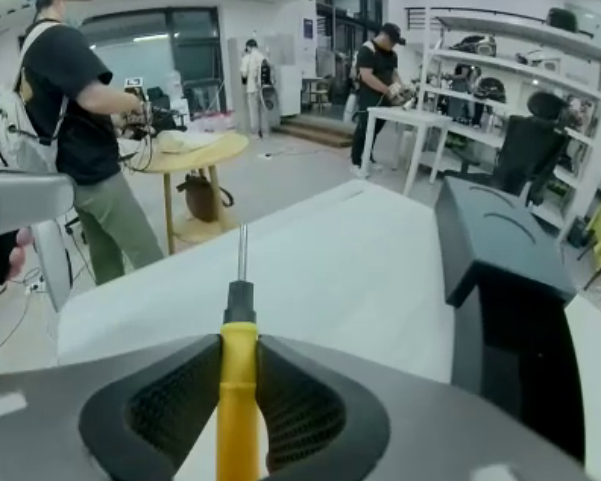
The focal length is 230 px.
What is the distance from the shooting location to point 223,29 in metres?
3.114

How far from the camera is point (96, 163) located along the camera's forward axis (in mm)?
538

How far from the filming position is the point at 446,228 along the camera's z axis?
1.113 feet

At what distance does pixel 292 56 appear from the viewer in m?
4.068

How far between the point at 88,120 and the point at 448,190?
96.4 cm

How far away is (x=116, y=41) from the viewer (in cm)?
225.8

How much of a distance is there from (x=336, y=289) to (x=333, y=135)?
154.63 inches

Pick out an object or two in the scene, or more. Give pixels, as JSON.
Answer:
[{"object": "screwdriver", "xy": [237, 395]}]

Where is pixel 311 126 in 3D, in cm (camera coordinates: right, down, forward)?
(28.4, -216.0, 415.0)

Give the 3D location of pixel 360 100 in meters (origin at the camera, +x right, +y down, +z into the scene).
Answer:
(0.677, -1.418, 2.180)

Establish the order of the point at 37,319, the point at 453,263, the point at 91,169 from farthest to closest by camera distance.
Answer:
the point at 37,319, the point at 91,169, the point at 453,263

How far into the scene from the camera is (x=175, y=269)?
27.4 cm

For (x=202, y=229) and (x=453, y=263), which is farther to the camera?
(x=202, y=229)

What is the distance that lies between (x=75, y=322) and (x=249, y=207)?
194.5cm

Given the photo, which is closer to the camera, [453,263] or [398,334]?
[398,334]

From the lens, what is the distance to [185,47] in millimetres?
3085

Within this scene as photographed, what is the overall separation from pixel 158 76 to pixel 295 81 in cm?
277.4

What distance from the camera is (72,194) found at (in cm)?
9.1
